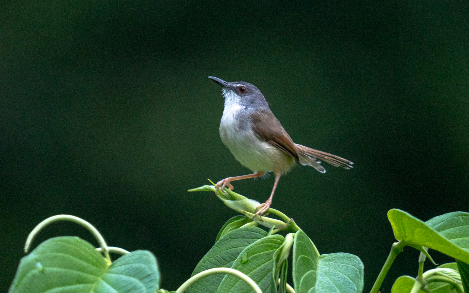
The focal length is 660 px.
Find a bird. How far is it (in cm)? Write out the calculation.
Location: (262, 139)
Edge pixels: (209, 77), (325, 172)
Size in pixels = sqrt((325 - 209)**2 + (172 - 77)**2) = 150 px
Real size ~ 9.2 cm
Distance from the camera = focal length * real size / size in pixels = 660 * 9.2 / 150 = 40.5 cm
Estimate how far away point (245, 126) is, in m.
0.402
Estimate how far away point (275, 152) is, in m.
0.404
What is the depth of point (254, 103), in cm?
43.3
